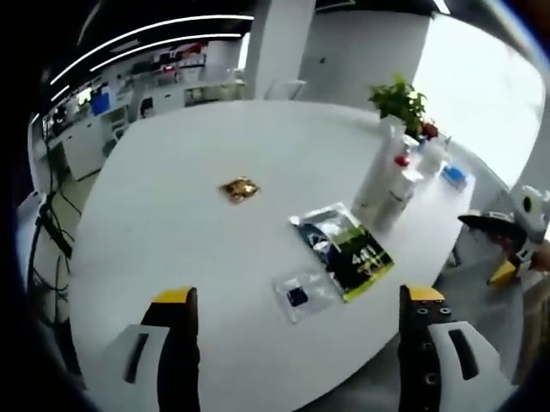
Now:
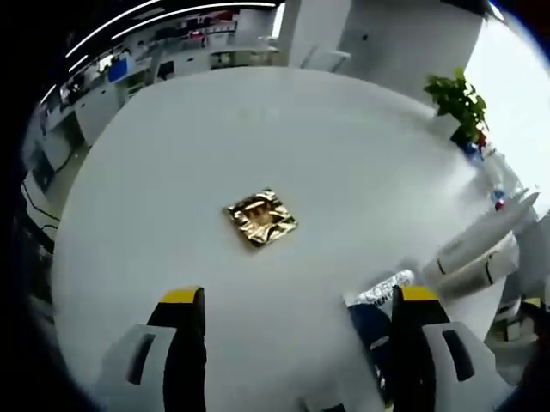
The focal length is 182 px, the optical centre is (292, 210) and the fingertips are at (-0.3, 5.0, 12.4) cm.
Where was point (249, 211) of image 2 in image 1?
[233, 186]
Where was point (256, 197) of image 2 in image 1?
[237, 180]
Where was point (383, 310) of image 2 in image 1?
[320, 227]
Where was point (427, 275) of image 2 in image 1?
[354, 209]
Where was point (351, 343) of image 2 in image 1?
[300, 247]
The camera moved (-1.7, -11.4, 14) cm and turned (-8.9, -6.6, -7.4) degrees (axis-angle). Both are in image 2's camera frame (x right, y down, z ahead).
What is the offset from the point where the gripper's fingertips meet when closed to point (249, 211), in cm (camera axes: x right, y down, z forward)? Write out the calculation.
In image 1: (233, 186)
Lens distortion: small
Corrected for the turn = (233, 186) rotated by (8.9, 6.6, 7.4) degrees = (259, 151)
Shift in y = 151 - 211 = -60 px
Pixels from centre = 151 - 210 = -59 px
Depth = (focal length · move down - pixels from centre · move ahead) / shift = (182 · (-11.4) - (-59) · 14) / (-60) = (-2074.8 - (-826)) / (-60) = -1248.8 / (-60) = 20.8 cm
Right of the camera = (x - centre x) · depth / focal length = (249 - 292) · 20.8 / 182 = -4.9 cm
Down from the camera = (y - centre y) · depth / focal length = (211 - 210) · 20.8 / 182 = 0.1 cm
Offset = (right, down, depth) - fingertips = (-4.9, 0.1, 20.8) - (-0.3, 5.0, 12.4) = (-4.6, -4.9, 8.4) cm
Would closing now pinch that exact spot? no
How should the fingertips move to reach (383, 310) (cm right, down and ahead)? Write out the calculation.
In image 1: (320, 227)
Lens distortion: too large to triangulate
Estimated depth ≈ 15.4 cm
Right of the camera ≈ 9.7 cm
Down from the camera ≈ 10.5 cm
Offset = (right, down, depth) - fingertips = (9.7, 10.5, 15.4) - (-0.3, 5.0, 12.4) = (10.0, 5.5, 3.0) cm
Would closing now pinch that exact spot? no
